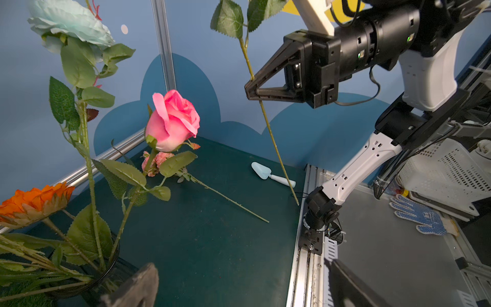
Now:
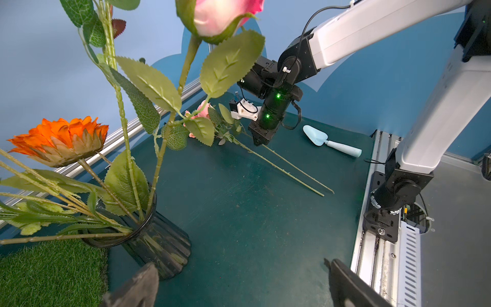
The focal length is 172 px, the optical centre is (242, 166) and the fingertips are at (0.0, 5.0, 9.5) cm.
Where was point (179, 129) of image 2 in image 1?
[144, 194]
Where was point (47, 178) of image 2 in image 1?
[13, 240]
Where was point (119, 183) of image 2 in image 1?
[82, 234]
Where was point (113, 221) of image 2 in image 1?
[75, 272]
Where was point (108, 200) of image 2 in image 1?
[70, 252]
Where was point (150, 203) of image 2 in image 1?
[113, 250]
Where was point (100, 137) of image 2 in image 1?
[66, 196]
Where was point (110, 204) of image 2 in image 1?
[71, 255]
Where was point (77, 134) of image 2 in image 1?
[48, 199]
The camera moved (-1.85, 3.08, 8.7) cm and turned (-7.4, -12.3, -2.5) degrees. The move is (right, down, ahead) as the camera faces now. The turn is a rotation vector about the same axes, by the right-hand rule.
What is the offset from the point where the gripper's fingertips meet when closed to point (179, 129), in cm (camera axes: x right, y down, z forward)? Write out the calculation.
Match in image 1: (144, 194)
Lens distortion: small, but non-square pixels can throw off triangulation
Depth by eye ≈ 17.6 cm
Right of the camera ≈ -6.4 cm
Down from the camera ≈ -3.5 cm
From the fingertips = (right, down, depth) − fingertips = (-6.4, -3.5, 17.6) − (0.0, 5.0, 9.5) = (-6.4, -8.5, 8.1) cm
If I closed now, would that point be between the fingertips? no
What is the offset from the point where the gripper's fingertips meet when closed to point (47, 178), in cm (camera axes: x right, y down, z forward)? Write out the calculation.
Match in image 1: (13, 240)
Lens distortion: small
With the camera's turn undone = (13, 240) rotated by (7.4, 12.3, 2.5) degrees = (97, 196)
Shift in x = 97 − 47 = 50 px
Pixels from centre = 97 − 242 = -145 px
Depth = (focal length × move right − pixels from centre × move ahead) / shift = (172 × (-1.85) − (-145) × 8.7) / 50 = (-318.2 − (-1261.5)) / 50 = 943.3 / 50 = 18.9 cm
Right of the camera = (x − centre x) × depth / focal length = (47 − 242) × 18.9 / 172 = -21.4 cm
Down from the camera = (y − centre y) × depth / focal length = (178 − 166) × 18.9 / 172 = 1.3 cm
From the fingertips = (right, down, depth) − fingertips = (-21.4, 1.3, 18.9) − (0.0, 5.0, 9.5) = (-21.4, -3.7, 9.4) cm
If I closed now, would that point be between the fingertips? no
